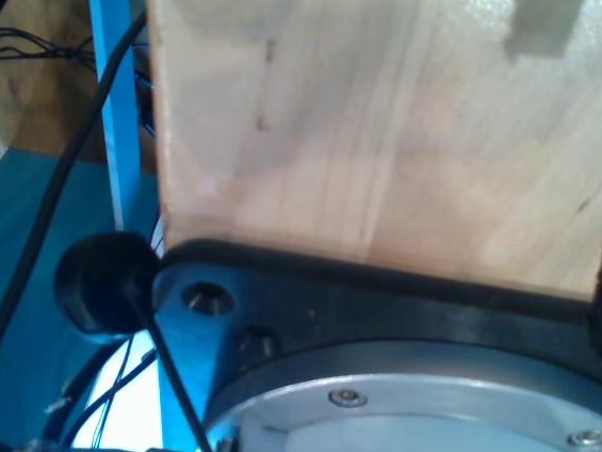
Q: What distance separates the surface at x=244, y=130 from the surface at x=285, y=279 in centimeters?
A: 3.4cm
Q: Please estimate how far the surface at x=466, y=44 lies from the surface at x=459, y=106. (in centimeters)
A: 1.1cm
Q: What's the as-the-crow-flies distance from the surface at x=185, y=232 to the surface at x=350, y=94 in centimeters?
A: 4.8cm
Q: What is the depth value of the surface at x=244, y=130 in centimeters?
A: 11.2cm
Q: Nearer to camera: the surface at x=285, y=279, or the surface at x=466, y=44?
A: the surface at x=466, y=44
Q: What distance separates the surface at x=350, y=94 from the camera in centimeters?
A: 10.4cm
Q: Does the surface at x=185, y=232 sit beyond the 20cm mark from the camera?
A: no
